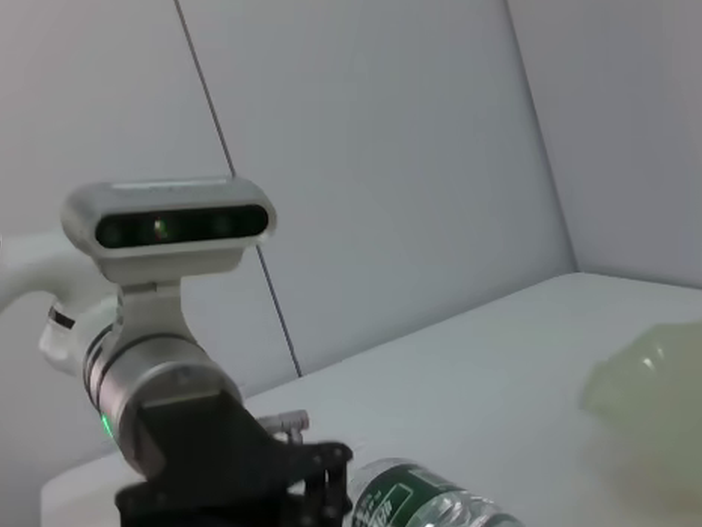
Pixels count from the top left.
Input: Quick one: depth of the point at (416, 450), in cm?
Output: Approximately 66.0cm.
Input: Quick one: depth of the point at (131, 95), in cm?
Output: Approximately 86.4cm.
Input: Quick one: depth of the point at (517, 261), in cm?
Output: Approximately 100.5cm.
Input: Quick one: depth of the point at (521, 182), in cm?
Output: Approximately 100.0cm.
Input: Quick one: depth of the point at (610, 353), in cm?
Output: Approximately 73.3cm.
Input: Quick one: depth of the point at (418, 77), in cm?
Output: Approximately 95.1cm.
